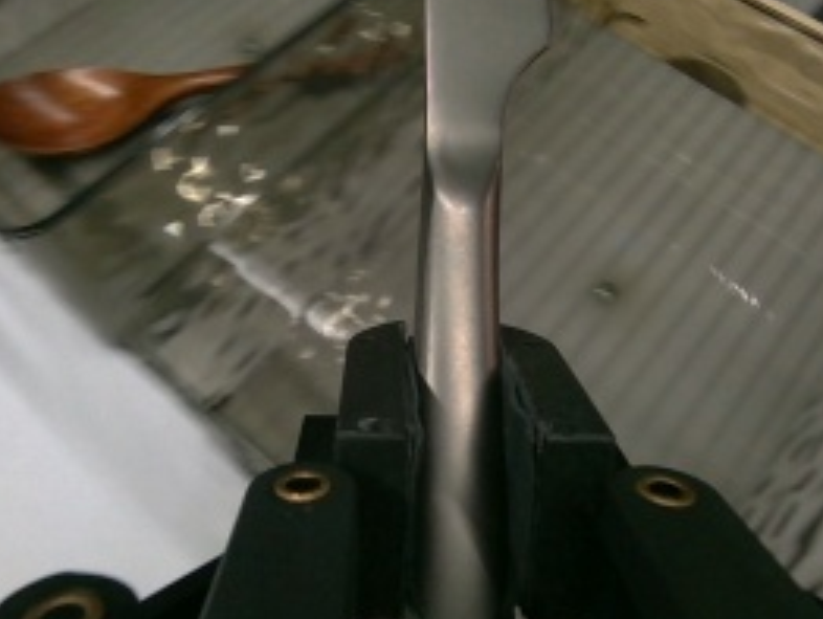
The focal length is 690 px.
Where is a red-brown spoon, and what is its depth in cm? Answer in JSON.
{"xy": [98, 102], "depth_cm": 25.8}
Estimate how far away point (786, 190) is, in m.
0.262
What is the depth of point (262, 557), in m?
0.060
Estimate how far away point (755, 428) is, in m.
0.222
